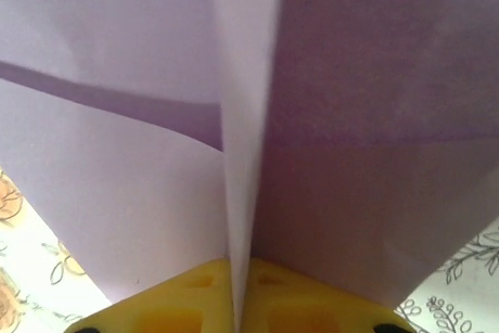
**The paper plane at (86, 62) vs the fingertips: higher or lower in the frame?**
higher

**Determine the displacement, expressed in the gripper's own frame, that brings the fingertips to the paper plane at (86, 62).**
1.3 in to the left, 1.7 in up and 0.8 in forward

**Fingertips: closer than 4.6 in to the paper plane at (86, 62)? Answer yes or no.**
yes

